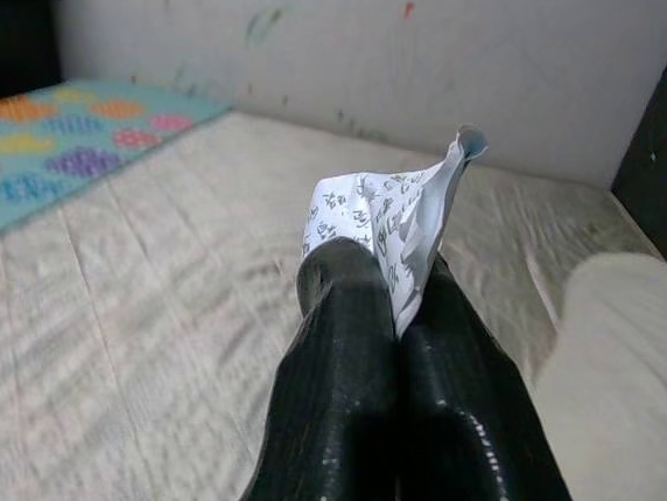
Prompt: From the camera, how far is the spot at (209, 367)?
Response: Somewhere near 615 millimeters.

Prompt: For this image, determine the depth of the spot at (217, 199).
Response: Roughly 1016 millimeters.

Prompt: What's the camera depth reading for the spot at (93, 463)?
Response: 488 millimeters from the camera.

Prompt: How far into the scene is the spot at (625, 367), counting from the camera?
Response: Looks like 522 millimeters.

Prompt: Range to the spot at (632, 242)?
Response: It's about 1122 millimeters away.

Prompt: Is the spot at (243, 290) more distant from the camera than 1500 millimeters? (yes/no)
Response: no

